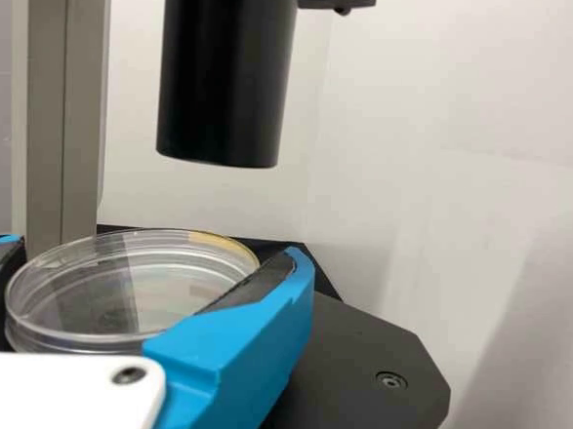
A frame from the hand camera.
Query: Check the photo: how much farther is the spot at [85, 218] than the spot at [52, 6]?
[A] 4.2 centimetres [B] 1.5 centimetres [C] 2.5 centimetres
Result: [A] 4.2 centimetres
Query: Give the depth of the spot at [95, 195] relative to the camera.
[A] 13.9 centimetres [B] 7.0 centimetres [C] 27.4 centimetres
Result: [C] 27.4 centimetres
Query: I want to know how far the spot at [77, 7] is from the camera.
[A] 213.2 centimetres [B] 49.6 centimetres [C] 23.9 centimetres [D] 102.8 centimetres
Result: [C] 23.9 centimetres
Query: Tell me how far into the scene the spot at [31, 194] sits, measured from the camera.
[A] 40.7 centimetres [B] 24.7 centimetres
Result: [B] 24.7 centimetres
